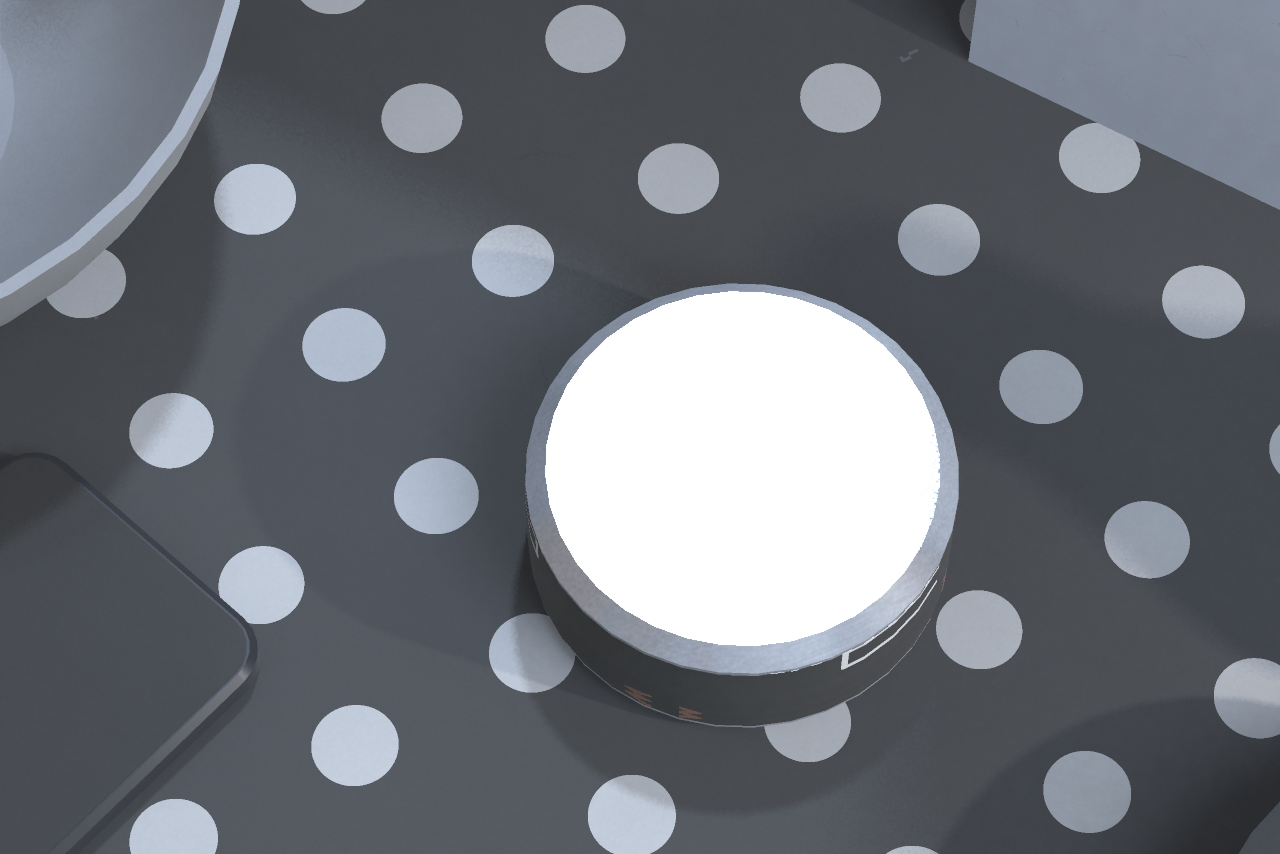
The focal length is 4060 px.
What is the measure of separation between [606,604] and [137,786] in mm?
99

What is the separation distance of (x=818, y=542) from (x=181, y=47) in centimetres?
17.2

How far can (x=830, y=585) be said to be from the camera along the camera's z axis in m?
0.780

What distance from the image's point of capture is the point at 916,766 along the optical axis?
0.801 m

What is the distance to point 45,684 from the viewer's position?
31.48 inches

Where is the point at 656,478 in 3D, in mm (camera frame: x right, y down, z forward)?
(3, 10, 790)

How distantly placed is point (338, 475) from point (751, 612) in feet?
0.332

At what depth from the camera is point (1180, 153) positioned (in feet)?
2.821

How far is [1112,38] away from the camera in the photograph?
83.7 centimetres

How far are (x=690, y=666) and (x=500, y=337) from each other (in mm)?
101

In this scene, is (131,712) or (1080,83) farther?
(1080,83)

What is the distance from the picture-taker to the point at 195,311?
84.6cm

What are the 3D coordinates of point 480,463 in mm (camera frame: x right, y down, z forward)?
(-33, 7, 831)

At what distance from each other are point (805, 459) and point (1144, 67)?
0.388 feet

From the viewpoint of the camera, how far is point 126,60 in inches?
33.65

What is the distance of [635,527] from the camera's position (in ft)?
2.577

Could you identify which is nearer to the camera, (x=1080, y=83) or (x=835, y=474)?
(x=835, y=474)

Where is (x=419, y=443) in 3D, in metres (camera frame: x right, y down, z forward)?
(-0.045, 0.003, 0.833)

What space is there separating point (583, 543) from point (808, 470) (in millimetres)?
46

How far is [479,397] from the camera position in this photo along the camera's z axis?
32.97 inches
